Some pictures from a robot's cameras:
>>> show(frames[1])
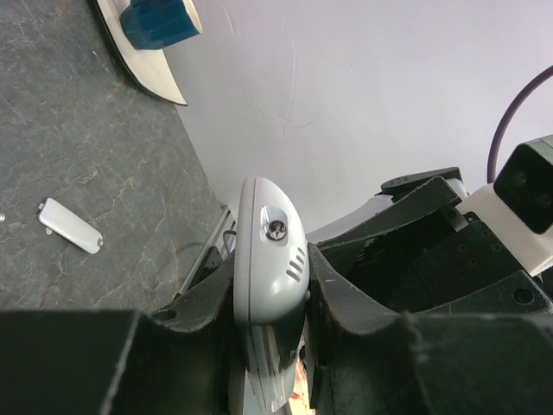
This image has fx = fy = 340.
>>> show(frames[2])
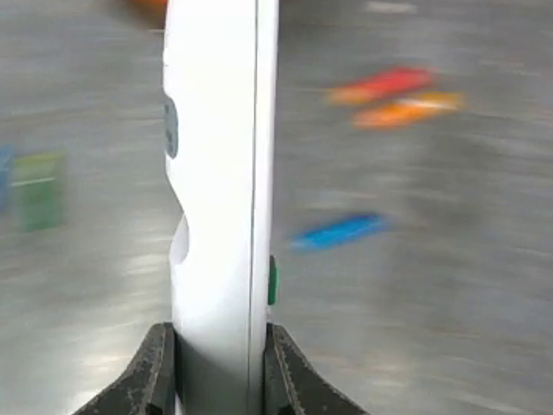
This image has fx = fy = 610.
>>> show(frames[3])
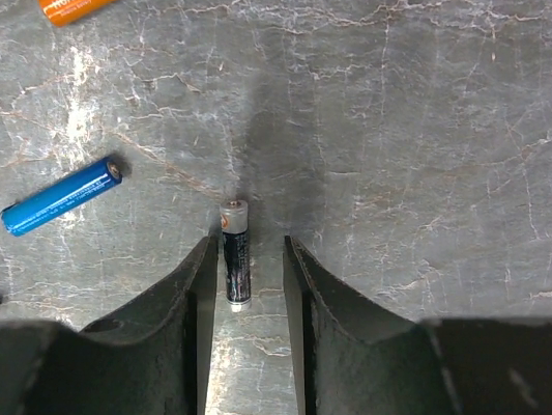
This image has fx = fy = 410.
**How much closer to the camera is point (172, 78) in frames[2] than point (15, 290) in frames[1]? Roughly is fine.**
0.12 m

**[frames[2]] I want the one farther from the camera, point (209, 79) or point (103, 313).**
point (103, 313)

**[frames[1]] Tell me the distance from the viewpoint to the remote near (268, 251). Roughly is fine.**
approx. 0.08 m

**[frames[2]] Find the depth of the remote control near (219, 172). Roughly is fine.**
approx. 0.11 m

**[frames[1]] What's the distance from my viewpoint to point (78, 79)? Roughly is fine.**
approx. 0.39 m

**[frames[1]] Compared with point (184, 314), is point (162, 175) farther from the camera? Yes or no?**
yes

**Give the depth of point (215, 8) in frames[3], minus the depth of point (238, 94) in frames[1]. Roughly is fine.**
-0.60 m

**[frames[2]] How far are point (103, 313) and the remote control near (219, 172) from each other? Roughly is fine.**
approx. 0.24 m

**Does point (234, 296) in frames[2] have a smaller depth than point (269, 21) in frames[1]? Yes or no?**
yes

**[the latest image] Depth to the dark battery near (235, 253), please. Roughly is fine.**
approx. 0.15 m

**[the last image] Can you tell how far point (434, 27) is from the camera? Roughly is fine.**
approx. 0.13 m

